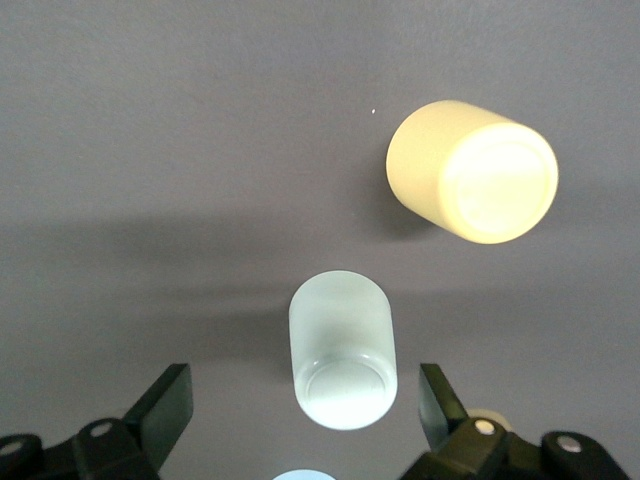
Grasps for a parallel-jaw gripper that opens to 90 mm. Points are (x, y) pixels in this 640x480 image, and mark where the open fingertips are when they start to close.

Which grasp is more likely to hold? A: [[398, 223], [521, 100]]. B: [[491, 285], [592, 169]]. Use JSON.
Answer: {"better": "A", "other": "misses"}

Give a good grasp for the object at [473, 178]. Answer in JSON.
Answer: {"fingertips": [[429, 241], [501, 98]]}

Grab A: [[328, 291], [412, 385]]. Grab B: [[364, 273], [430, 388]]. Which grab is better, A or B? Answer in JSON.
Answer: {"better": "A", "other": "slips"}

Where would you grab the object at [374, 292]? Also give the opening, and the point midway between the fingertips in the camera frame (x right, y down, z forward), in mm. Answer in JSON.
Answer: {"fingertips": [[274, 363], [408, 341]], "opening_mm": 80, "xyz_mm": [11, 66, 228]}

